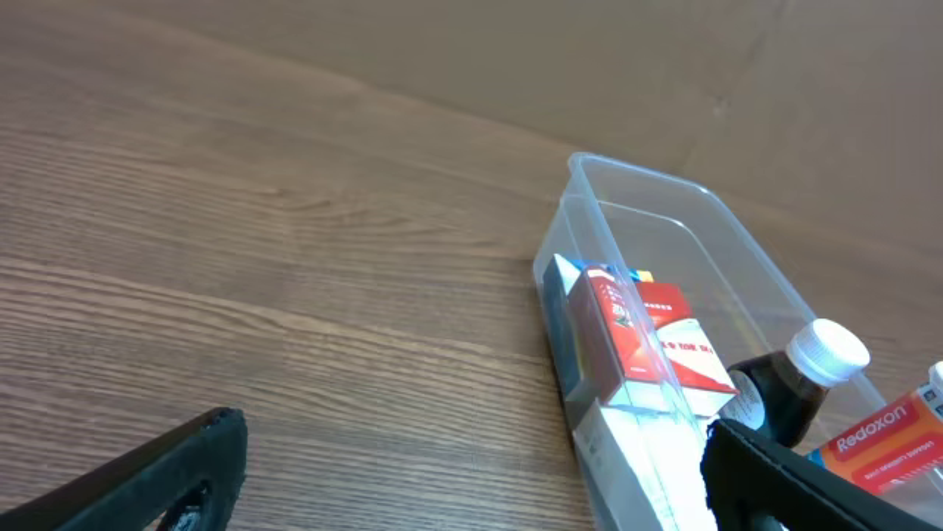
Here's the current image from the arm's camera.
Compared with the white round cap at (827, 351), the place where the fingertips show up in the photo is lower.
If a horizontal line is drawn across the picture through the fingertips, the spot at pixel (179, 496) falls below it.
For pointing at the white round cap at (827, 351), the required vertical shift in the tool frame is down.
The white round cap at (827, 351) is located 0.228 metres from the end effector's fingertips.
